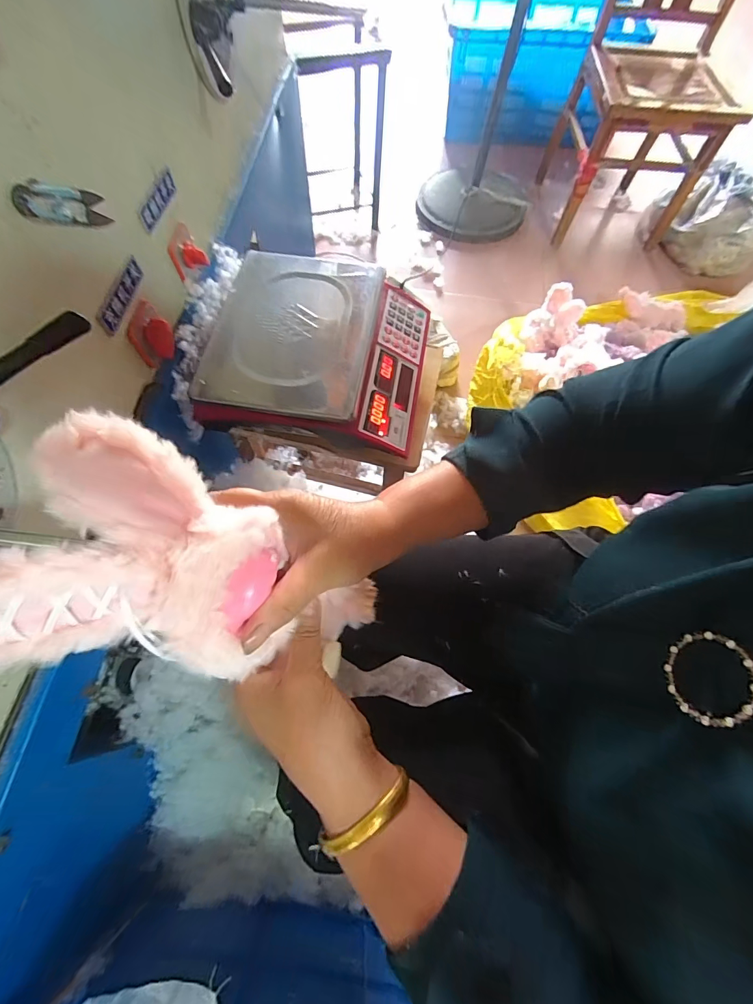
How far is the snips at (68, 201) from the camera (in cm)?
36.6
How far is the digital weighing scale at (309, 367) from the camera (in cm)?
61.3
